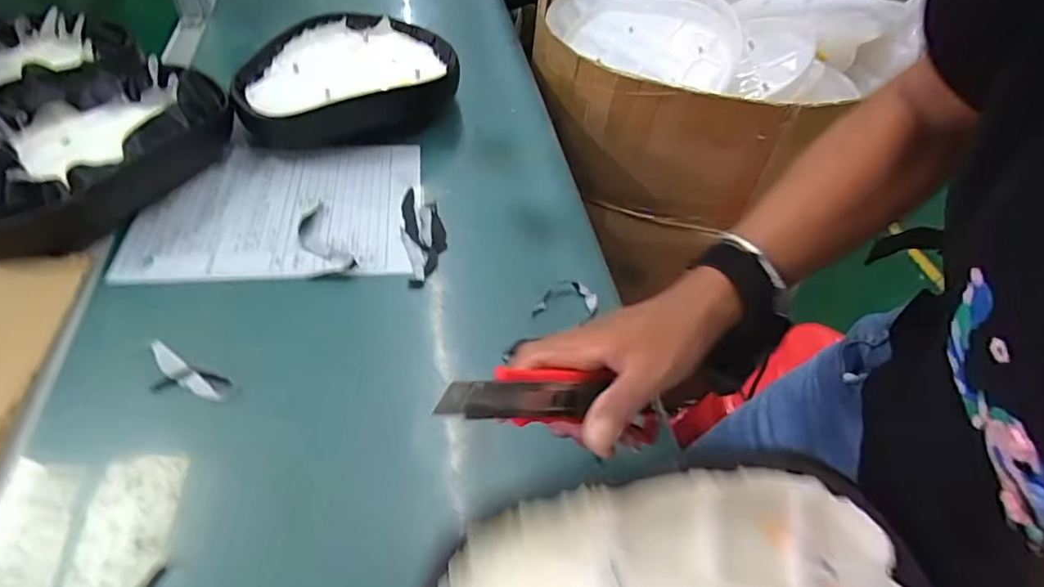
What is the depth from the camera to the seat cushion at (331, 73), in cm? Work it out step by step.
Edge pixels: (230, 88), (460, 70)
Real size across the view ≈ 30.4 cm
Size in pixels = √((460 − 230)² + (88 − 70)²) = 231 px
Focal length ≈ 560 px
Distance from the camera = focal length × real size / size in pixels = 560 × 30.4 / 231 = 73.7 cm
